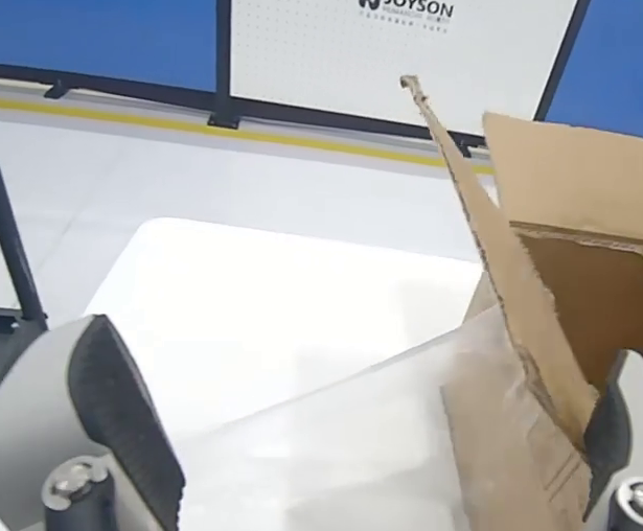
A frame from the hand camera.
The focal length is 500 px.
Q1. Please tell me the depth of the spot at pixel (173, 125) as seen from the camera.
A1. roughly 237.5 cm

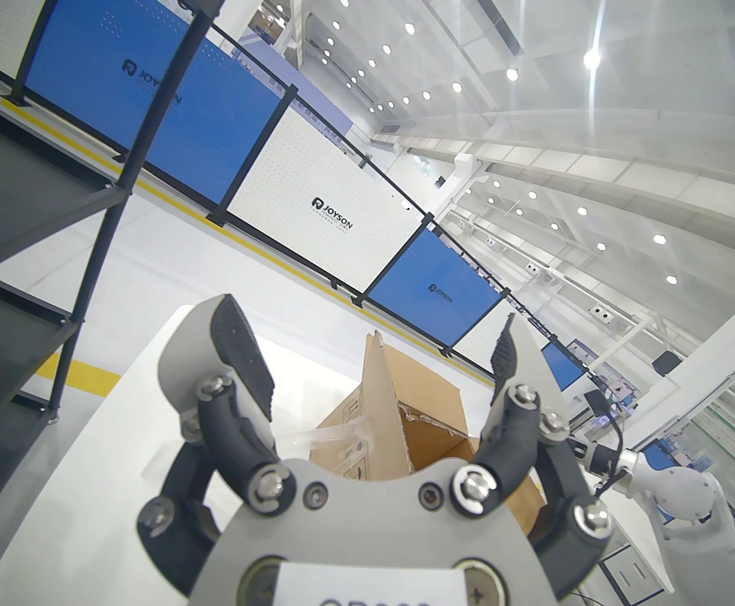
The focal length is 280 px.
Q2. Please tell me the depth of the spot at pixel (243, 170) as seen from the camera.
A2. roughly 206.2 cm

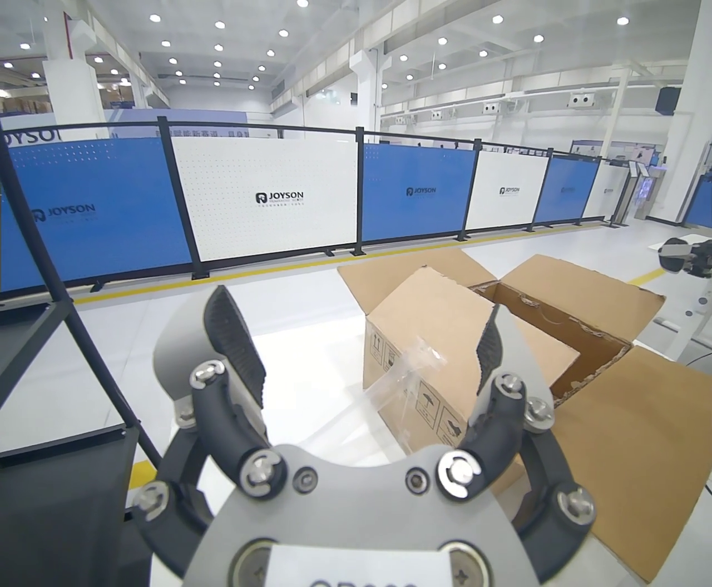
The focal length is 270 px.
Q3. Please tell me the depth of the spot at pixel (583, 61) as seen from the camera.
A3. roughly 532.6 cm

